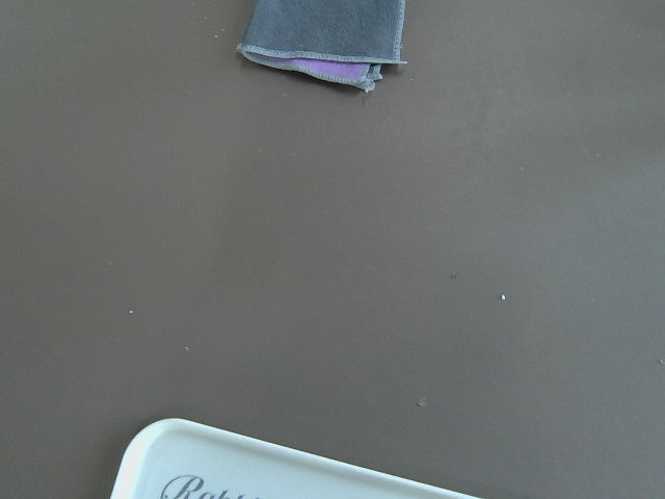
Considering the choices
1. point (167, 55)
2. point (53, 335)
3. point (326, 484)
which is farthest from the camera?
point (167, 55)

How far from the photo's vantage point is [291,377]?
34.4 centimetres

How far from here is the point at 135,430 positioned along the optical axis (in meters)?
0.342

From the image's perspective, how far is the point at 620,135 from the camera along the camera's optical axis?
37.3 centimetres

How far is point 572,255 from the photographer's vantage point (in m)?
0.353

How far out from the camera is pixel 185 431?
0.333 m

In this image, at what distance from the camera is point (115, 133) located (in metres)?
0.399

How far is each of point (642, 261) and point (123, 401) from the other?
0.391 m

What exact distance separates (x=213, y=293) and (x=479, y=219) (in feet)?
0.684

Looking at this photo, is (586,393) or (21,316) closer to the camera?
(586,393)

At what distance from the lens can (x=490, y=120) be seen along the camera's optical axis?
382 mm

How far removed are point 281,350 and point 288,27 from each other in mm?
263

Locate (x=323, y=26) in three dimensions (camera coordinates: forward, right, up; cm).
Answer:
(39.9, -0.8, 18.4)

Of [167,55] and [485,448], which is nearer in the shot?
[485,448]

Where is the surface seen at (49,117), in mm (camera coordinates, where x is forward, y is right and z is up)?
(406, -241, 110)

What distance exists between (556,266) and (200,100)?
0.311 metres

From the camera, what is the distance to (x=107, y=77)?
412mm

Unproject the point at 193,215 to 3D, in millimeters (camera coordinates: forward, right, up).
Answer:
(378, -110, 25)

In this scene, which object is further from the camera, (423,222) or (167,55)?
(167,55)

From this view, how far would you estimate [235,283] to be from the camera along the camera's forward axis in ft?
1.191

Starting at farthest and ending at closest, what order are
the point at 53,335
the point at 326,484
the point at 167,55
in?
the point at 167,55 > the point at 53,335 > the point at 326,484

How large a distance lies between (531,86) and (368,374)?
0.262 m

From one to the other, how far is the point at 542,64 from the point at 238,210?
0.895ft
